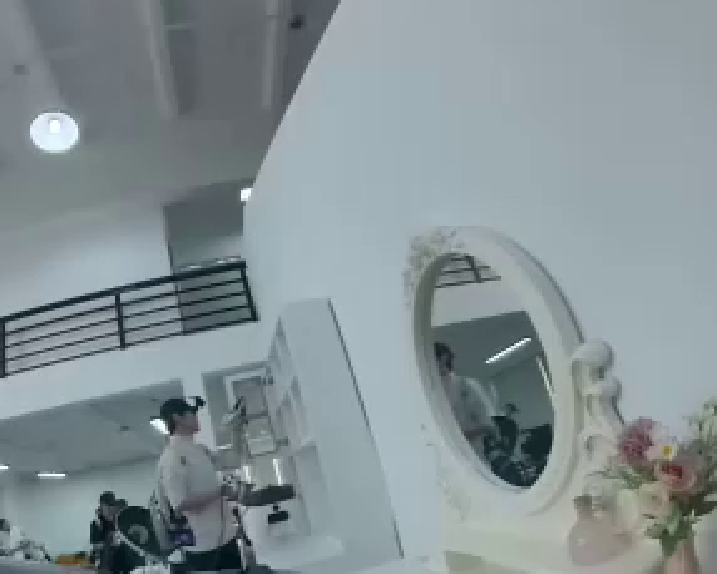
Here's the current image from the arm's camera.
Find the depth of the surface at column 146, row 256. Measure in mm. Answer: 4182
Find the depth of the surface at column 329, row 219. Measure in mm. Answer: 1697
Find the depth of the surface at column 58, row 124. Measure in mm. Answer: 3322
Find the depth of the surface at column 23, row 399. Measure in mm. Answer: 2846
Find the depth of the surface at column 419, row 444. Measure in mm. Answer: 1224
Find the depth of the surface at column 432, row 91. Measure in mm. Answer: 922
